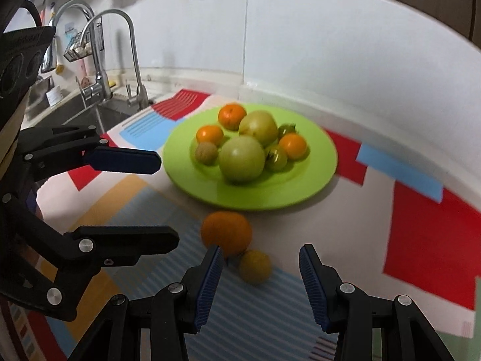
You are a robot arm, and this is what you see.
Going from the lime green plate @ (271,191) to the small yellow fruit @ (255,264), what are the camera-frame left/right, up/down and forward/back distances? Use millimeters. Count right and up and forward as positive.
-15, -54, -61
The small yellow fruit @ (255,264) wider than 60 millimeters?
no
